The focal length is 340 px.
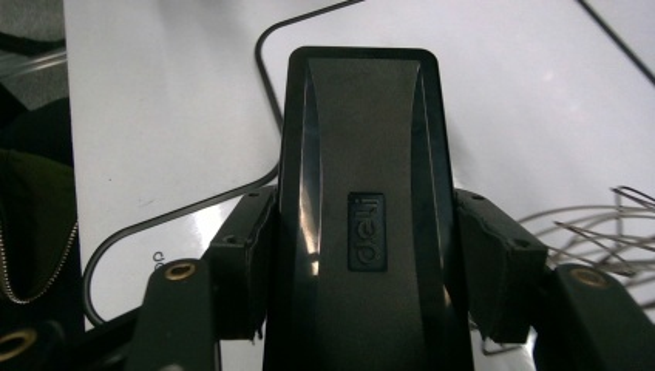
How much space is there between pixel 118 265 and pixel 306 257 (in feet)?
0.325

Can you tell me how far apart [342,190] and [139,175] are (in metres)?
0.115

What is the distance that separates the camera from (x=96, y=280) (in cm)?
13.1

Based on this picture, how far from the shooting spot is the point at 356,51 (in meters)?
0.094

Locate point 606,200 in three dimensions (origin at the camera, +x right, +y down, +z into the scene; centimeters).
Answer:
(11.0, 0.6, 13.1)

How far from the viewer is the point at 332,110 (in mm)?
88

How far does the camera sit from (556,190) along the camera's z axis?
0.134 m

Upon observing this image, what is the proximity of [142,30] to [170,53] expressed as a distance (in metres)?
0.026

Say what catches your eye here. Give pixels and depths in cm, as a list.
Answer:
- black eraser (360,224): 7.6 cm

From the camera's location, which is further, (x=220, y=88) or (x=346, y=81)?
(x=220, y=88)

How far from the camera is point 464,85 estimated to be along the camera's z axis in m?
0.154

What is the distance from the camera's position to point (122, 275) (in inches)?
5.15

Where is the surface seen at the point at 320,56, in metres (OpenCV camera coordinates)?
(-0.002, -0.036, 0.093)

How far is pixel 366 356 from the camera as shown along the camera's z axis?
65mm

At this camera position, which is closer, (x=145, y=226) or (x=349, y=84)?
(x=349, y=84)

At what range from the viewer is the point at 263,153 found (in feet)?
0.494

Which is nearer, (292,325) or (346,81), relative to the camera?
(292,325)

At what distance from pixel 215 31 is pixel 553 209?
7.18 inches
